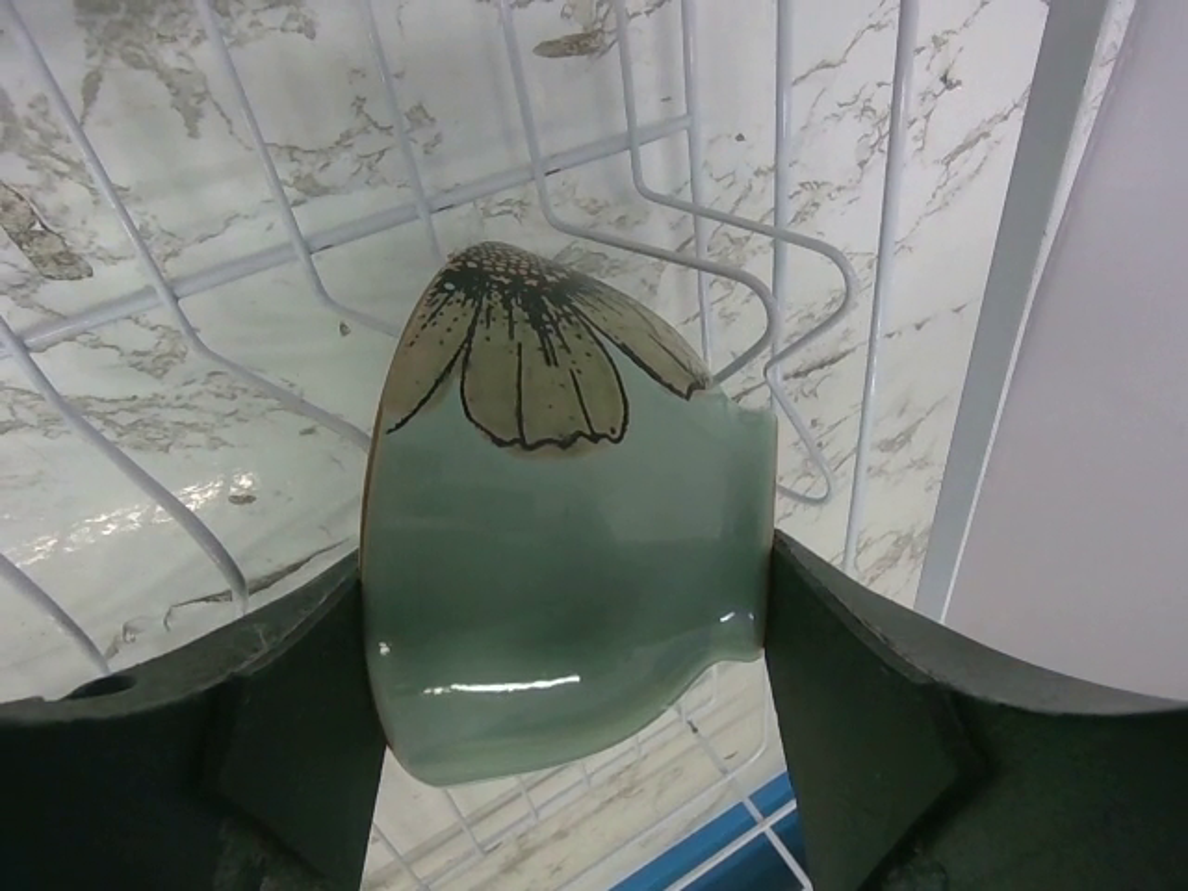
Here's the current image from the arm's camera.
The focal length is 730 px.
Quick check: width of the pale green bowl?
7.0 centimeters
